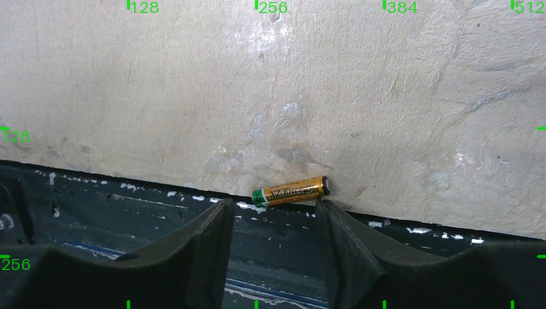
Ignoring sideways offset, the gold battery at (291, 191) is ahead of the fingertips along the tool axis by 0.007 m.
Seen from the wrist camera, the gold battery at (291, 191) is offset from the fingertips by 0.009 m right.
